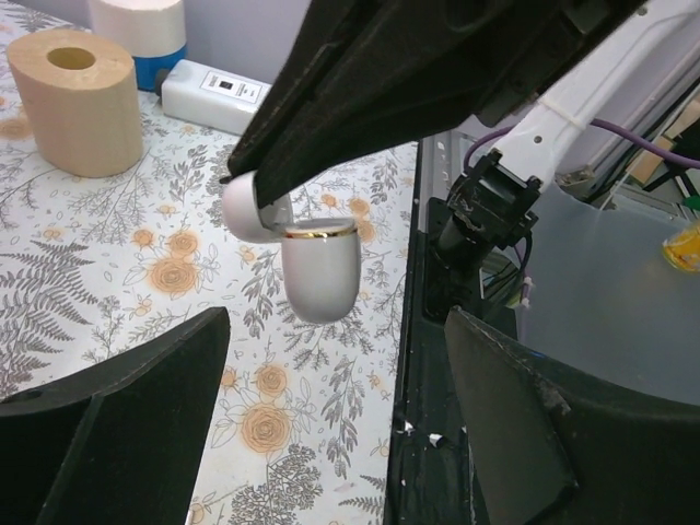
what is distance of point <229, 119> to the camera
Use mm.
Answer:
554
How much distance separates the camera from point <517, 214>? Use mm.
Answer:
411
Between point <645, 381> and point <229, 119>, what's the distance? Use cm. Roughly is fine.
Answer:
60
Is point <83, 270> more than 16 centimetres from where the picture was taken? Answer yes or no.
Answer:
yes
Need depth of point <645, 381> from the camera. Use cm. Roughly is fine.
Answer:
50
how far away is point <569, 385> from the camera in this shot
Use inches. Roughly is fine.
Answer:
3
